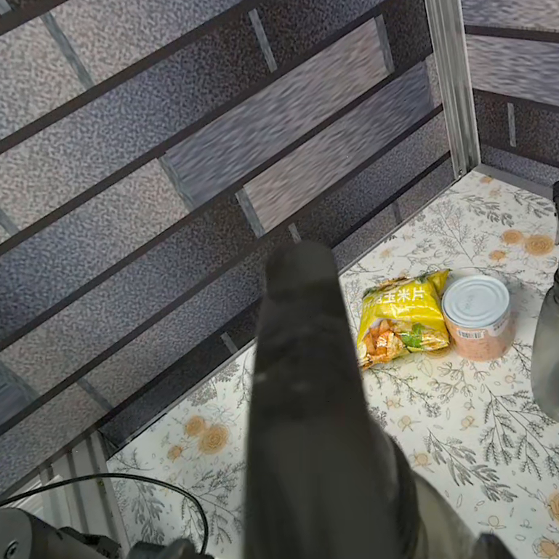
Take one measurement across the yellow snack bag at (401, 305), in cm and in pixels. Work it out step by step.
Physical size ≈ 9.5 cm
Edges: (394, 278), (413, 351)
Size in pixels = sqrt((413 - 394)^2 + (351 - 278)^2) = 75 px
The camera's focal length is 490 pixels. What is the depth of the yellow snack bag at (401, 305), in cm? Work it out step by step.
Depth = focal length * physical size / size in pixels = 490 * 9.5 / 75 = 62.1 cm
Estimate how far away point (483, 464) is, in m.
0.49
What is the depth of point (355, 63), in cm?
69.2
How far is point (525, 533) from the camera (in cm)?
43.9
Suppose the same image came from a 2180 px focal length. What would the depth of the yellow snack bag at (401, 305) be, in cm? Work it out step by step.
Depth = focal length * physical size / size in pixels = 2180 * 9.5 / 75 = 276.1 cm
